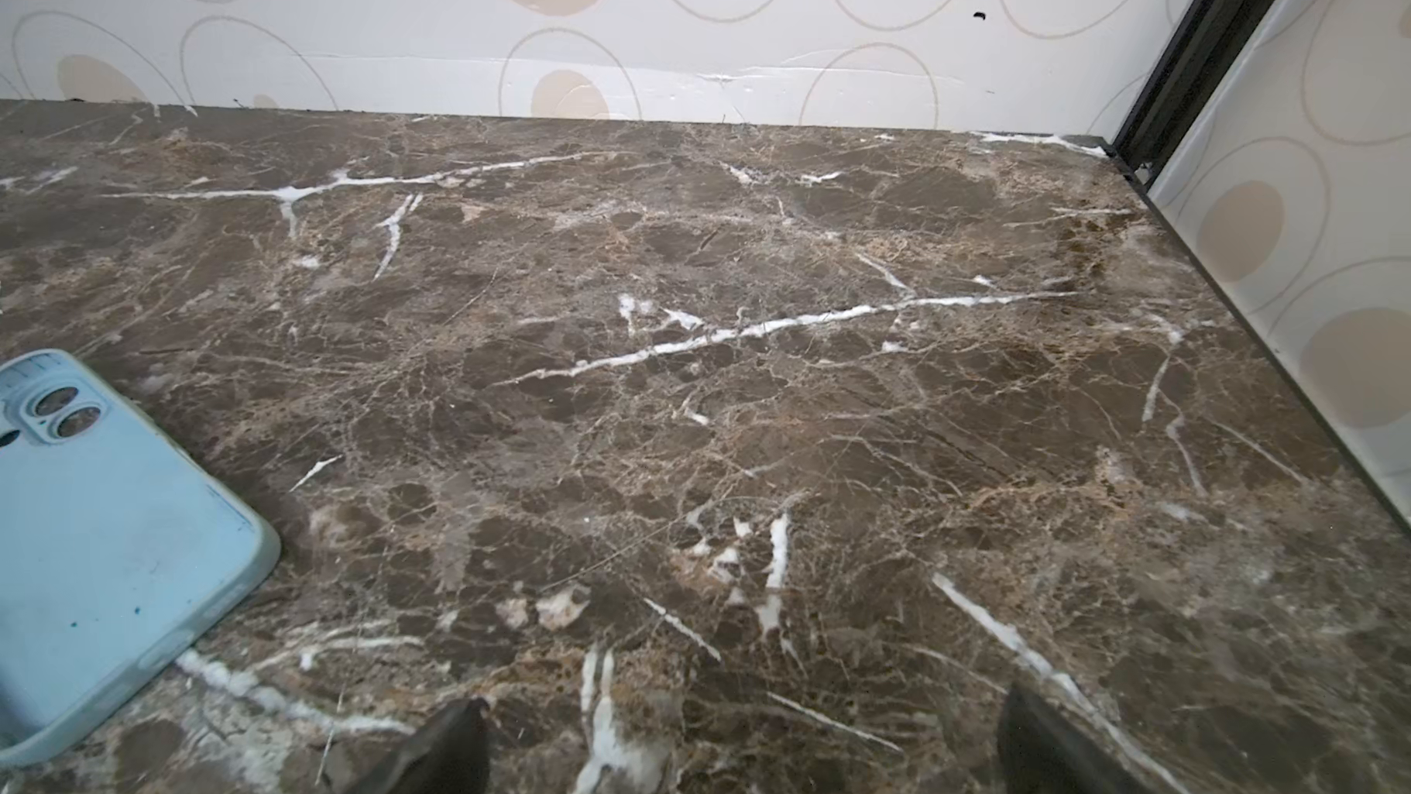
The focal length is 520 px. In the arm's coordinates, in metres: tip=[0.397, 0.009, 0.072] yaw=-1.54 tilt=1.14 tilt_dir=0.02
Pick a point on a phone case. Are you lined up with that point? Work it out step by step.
Phone case: at (136, 549)
Where the gripper would land if lowered vertically: (734, 771)
Error right in the picture ~ -0.195 m
Error up in the picture ~ 0.059 m
Picture right, in the arm's axes = (cos(yaw), sin(yaw)) = (cos(-1.54), sin(-1.54)) = (0.031, -1.000)
Picture up, in the arm's axes = (-sin(yaw), cos(yaw)) = (1.000, 0.031)
Move = error right * picture right + error up * picture up = -0.195 * (0.031, -1.000) + 0.059 * (1.000, 0.031) = (0.053, 0.197) m
Target = tip + move = (0.397, 0.009) + (0.053, 0.197) = (0.450, 0.206) m
Distance to move = sqrt(0.053**2 + 0.197**2) = 0.204 m
Lined up (within 0.02 m)? 0.204 >= 0.02, so no
